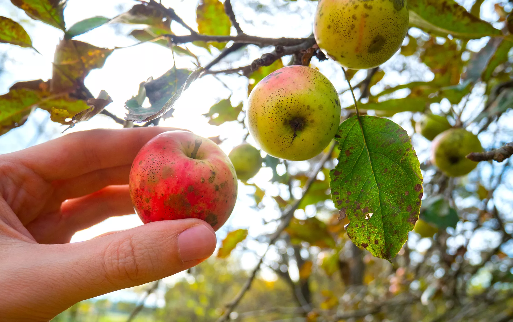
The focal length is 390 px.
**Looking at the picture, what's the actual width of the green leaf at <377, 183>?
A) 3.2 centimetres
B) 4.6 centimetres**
B

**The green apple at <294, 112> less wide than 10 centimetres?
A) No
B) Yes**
B

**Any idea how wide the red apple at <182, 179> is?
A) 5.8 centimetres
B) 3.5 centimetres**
A

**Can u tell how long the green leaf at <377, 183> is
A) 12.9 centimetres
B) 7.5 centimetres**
B

